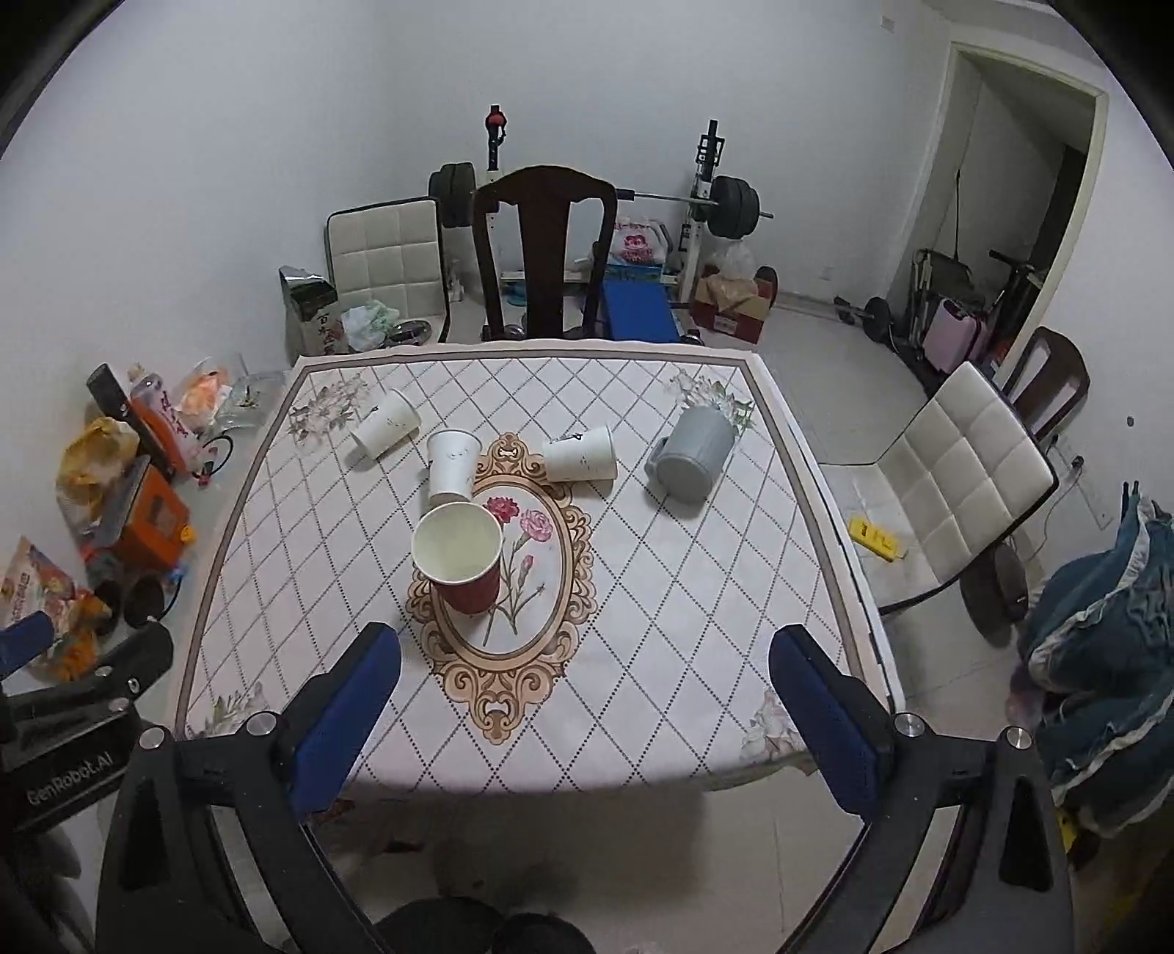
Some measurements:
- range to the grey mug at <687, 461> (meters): 0.53
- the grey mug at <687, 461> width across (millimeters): 81
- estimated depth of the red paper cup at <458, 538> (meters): 0.42
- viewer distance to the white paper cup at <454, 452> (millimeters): 536
